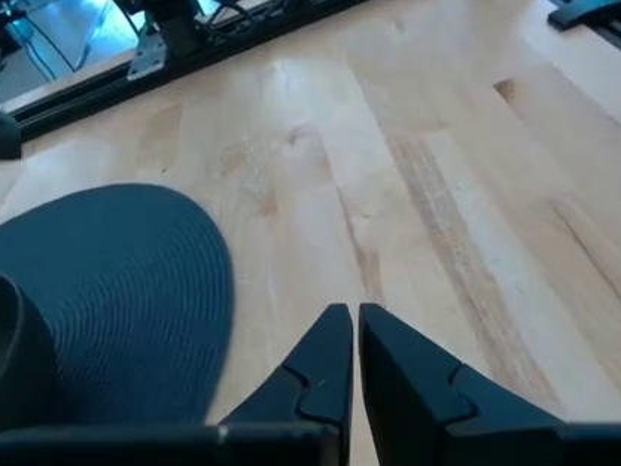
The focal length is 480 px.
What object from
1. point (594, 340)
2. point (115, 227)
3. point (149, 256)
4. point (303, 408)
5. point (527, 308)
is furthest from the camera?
point (115, 227)

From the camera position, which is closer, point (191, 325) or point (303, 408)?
point (303, 408)

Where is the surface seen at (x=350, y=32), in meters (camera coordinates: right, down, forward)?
(0.043, -0.214, 0.514)

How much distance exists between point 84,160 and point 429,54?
37.1 cm

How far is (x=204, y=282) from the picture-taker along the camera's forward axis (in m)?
0.33

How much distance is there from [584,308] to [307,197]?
0.19 meters

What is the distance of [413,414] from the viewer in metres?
0.07

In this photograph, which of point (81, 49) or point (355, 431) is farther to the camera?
point (81, 49)

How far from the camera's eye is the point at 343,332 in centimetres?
8.9

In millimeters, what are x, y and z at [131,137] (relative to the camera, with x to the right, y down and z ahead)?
(-192, -102, 515)

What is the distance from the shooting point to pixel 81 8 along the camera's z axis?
407.5 centimetres

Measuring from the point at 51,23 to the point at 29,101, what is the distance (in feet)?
13.70

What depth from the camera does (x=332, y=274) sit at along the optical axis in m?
0.30

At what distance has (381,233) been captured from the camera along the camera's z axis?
0.31 m

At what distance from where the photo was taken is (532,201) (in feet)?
0.94

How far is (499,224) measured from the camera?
283 mm

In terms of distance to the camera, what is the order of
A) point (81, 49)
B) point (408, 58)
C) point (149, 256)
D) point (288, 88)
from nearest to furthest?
point (149, 256), point (408, 58), point (288, 88), point (81, 49)

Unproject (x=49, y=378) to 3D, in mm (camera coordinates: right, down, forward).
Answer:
(-145, 81, 263)

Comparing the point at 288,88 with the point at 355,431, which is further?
the point at 288,88

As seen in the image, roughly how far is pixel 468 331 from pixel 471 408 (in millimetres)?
195

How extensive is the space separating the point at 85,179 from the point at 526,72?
1.369 feet

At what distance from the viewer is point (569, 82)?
34.6 cm

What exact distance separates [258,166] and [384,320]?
322 millimetres
